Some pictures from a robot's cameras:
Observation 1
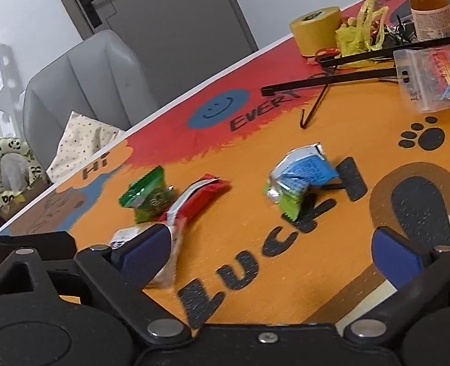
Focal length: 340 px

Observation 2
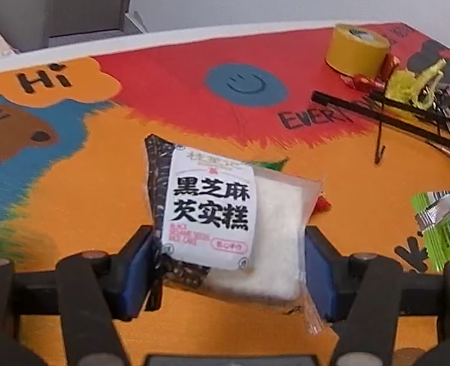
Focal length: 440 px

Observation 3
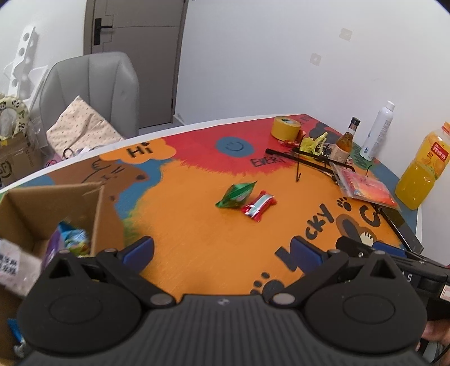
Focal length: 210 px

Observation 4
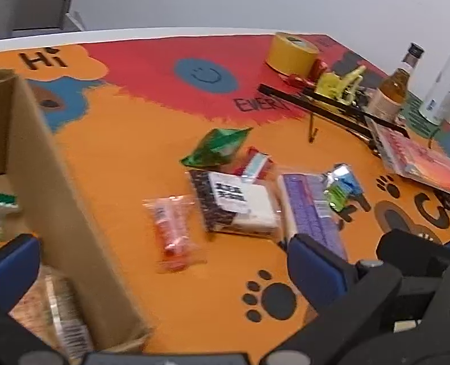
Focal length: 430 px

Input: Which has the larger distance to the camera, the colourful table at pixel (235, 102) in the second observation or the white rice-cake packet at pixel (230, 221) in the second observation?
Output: The colourful table.
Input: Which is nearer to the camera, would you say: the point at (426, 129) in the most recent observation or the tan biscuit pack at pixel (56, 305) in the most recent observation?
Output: The tan biscuit pack at pixel (56, 305) in the most recent observation.
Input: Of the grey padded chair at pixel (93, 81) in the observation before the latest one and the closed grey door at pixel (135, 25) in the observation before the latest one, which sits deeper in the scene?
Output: The closed grey door.
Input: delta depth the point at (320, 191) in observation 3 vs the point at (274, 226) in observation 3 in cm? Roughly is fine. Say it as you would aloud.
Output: Nine centimetres.
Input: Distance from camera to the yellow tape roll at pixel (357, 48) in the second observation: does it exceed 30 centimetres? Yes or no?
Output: Yes.
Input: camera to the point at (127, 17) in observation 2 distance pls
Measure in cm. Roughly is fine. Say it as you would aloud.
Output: One hundred ninety-nine centimetres.
